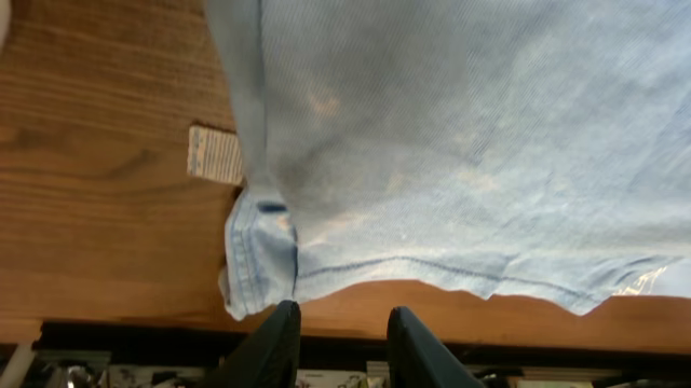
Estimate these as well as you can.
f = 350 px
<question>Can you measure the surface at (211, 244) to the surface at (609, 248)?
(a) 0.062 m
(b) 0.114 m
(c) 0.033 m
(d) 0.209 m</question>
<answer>(d) 0.209 m</answer>
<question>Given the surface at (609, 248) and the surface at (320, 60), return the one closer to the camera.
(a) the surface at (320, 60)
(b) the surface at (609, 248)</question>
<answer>(a) the surface at (320, 60)</answer>
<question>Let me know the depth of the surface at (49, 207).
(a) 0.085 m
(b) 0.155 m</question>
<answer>(b) 0.155 m</answer>
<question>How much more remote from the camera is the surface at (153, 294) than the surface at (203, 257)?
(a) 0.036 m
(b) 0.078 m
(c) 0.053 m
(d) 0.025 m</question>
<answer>(a) 0.036 m</answer>
